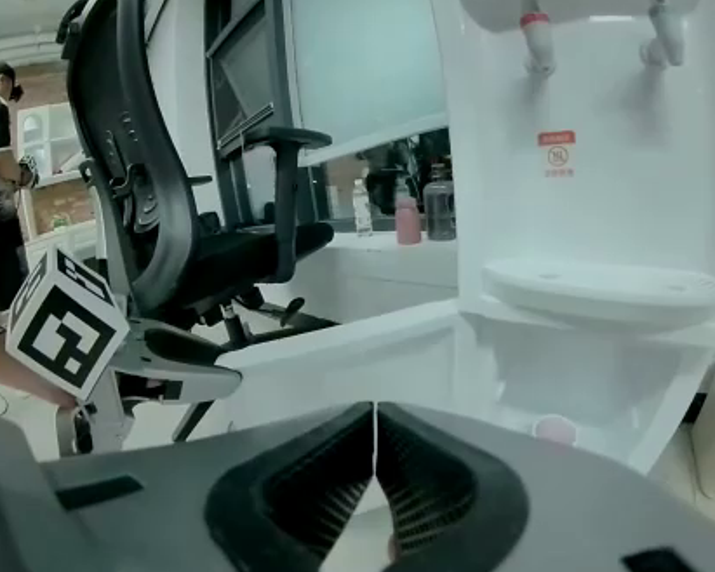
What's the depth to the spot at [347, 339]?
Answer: 265mm.
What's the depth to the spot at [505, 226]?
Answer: 233mm.
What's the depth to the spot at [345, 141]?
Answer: 1082mm.
